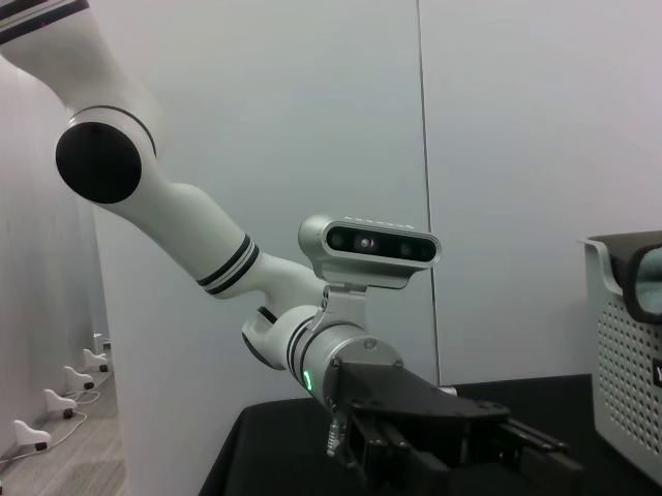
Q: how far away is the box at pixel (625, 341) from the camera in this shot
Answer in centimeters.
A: 55.2
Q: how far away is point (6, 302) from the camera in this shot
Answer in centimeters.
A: 206.4
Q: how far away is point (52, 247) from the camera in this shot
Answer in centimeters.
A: 245.8
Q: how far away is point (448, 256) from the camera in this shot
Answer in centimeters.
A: 80.4
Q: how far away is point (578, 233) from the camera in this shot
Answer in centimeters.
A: 80.4
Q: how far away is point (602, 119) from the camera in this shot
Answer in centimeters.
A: 78.2
